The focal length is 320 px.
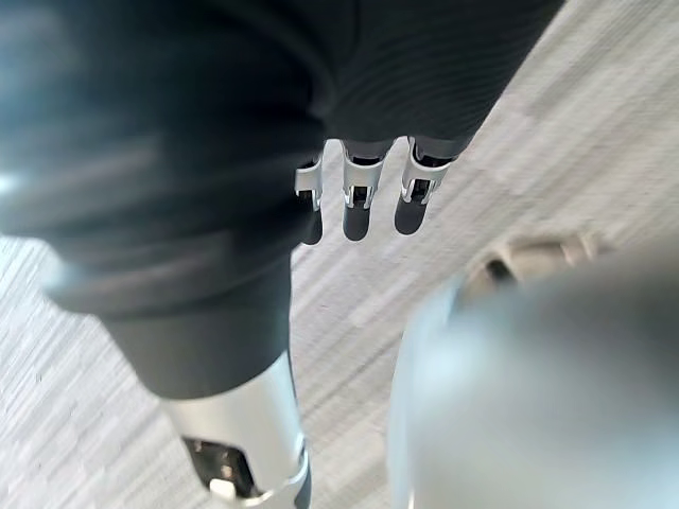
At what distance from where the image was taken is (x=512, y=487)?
13.4 centimetres

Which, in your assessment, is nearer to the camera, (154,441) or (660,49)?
(660,49)

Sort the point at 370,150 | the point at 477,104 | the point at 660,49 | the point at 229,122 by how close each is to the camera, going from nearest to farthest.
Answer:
the point at 229,122, the point at 477,104, the point at 370,150, the point at 660,49

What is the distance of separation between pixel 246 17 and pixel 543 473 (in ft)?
0.590

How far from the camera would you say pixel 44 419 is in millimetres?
1197

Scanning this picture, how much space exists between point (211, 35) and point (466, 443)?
127mm

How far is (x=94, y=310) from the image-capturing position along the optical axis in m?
0.052

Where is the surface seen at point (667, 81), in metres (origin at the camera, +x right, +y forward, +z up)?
(0.512, 0.469, 0.285)

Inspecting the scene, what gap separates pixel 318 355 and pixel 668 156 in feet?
2.190

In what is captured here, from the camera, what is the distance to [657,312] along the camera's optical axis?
0.488ft

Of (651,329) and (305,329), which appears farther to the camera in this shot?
(305,329)

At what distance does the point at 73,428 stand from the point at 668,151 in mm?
1678

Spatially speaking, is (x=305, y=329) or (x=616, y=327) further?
(x=305, y=329)

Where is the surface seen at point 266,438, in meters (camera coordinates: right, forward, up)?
(-0.014, 0.068, -0.036)

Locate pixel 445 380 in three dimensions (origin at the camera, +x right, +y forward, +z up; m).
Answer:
(0.046, 0.129, -0.045)

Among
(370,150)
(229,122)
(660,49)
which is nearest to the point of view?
(229,122)

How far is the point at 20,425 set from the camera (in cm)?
128.9

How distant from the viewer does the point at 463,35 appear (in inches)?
2.38

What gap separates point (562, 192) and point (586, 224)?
0.062 meters

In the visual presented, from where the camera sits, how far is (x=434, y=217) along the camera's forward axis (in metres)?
0.603

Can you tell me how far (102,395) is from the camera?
3.387 ft

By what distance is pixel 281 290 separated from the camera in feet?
0.217

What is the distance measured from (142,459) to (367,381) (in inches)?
28.47
